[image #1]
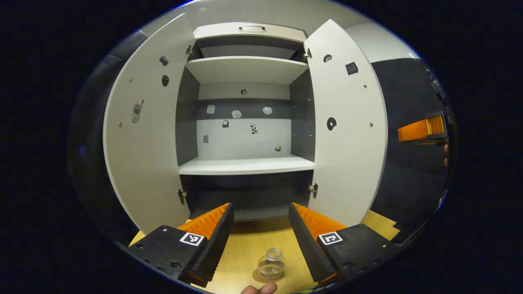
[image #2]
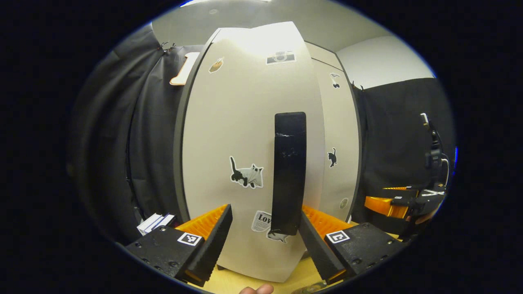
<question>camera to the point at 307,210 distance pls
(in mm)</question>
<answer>The depth is 119 millimetres.</answer>
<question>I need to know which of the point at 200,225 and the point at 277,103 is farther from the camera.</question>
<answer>The more distant is the point at 277,103.</answer>
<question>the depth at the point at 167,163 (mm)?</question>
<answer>The point at 167,163 sits about 473 millimetres away.</answer>
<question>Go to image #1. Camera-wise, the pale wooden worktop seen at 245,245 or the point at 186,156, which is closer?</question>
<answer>The nearer one is the pale wooden worktop seen at 245,245.</answer>
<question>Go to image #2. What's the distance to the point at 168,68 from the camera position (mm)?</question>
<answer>Its depth is about 452 millimetres.</answer>
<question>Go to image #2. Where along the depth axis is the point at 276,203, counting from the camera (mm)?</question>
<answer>119 millimetres, roughly.</answer>
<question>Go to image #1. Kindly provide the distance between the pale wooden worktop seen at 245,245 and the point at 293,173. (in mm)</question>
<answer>About 439 millimetres.</answer>
